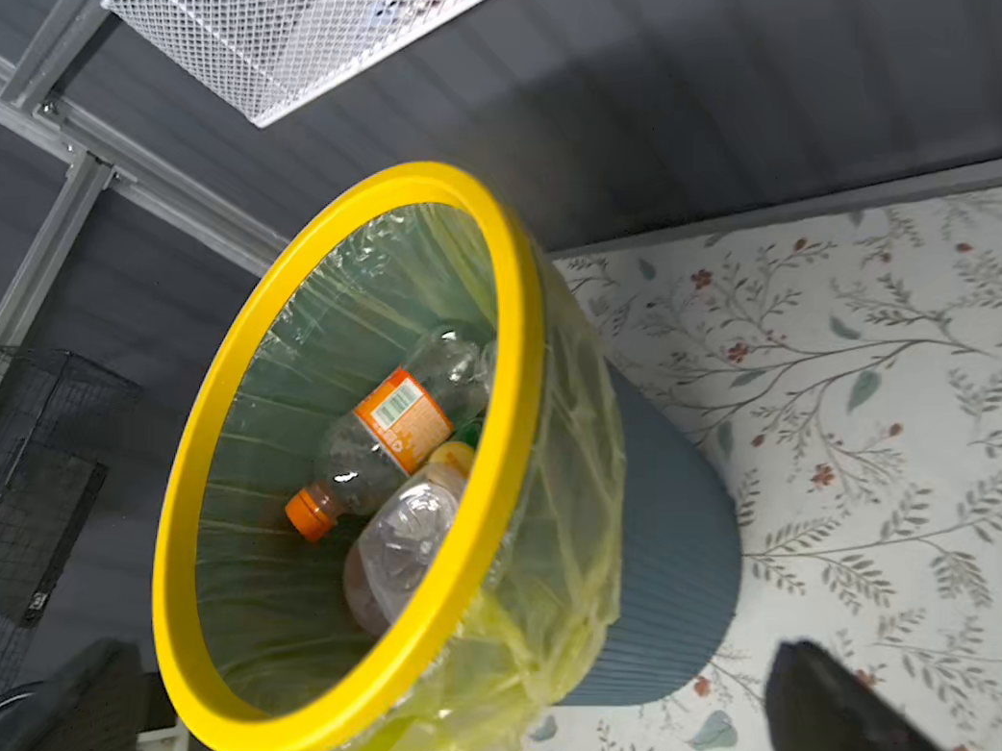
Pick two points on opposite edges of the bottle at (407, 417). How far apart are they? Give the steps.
Actual span ≈ 16.4 cm
Endpoints: (295, 526), (482, 345)
Span in the image = √((482 - 295)² + (526 - 345)²) = 260 px
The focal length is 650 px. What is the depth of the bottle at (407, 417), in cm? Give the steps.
Distance from the camera = focal length × actual span / span in the image = 650 × 16.4 / 260 = 41.0 cm
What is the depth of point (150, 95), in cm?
66.3
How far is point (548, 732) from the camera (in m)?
0.481
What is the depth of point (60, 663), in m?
0.685
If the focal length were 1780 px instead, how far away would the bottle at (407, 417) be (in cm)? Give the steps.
Distance from the camera = focal length × actual span / span in the image = 1780 × 16.4 / 260 = 112.3 cm
